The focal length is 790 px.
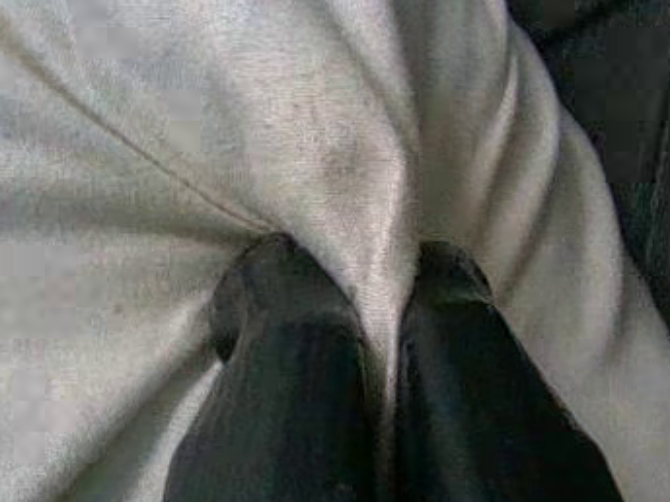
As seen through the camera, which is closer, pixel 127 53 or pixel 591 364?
pixel 127 53

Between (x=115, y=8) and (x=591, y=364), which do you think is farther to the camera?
(x=591, y=364)

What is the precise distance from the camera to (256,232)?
0.317 feet

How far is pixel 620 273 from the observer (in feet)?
0.480

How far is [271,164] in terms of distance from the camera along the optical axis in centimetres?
9.0

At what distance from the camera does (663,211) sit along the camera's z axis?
0.558 feet

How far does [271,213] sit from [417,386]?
0.099 feet

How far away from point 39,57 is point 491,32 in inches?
2.66

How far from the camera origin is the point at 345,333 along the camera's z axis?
73mm

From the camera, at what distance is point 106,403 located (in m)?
0.094

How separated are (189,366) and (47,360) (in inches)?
0.67

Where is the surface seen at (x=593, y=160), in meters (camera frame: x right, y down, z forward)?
(0.050, -0.018, 0.158)

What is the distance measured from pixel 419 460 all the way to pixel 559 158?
3.47 inches

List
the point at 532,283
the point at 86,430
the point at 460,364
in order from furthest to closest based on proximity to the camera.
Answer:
the point at 532,283 → the point at 86,430 → the point at 460,364

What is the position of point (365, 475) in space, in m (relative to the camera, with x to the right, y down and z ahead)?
(0.002, 0.017, 0.063)

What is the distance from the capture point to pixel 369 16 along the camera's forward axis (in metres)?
0.095

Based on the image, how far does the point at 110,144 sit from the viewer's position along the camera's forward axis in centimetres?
10.2

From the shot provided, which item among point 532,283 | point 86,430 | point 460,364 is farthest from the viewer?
point 532,283

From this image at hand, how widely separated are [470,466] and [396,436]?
1.0cm

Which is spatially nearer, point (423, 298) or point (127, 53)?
point (423, 298)

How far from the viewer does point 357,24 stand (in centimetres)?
9.4

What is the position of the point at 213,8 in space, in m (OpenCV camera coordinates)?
(-0.014, -0.028, 0.093)

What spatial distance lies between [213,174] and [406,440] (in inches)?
1.68
